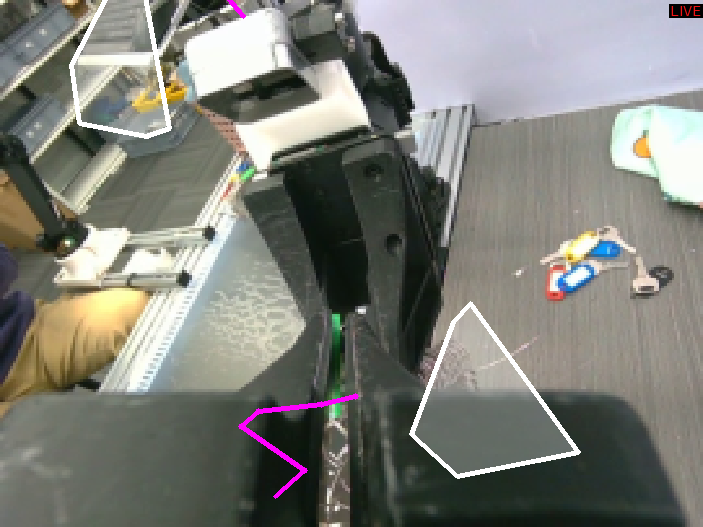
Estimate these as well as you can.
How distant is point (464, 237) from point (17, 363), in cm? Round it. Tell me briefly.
93cm or so.

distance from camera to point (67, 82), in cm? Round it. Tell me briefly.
Close to 352cm.

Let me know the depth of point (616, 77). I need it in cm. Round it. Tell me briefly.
Somewhere near 69cm.

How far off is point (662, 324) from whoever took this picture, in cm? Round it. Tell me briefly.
Approximately 46cm.

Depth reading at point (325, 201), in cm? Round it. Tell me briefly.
About 20cm from the camera.

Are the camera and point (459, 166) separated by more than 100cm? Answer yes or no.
no

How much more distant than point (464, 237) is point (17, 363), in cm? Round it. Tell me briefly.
Depth difference is 25cm.

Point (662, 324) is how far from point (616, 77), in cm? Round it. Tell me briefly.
Looks like 45cm.

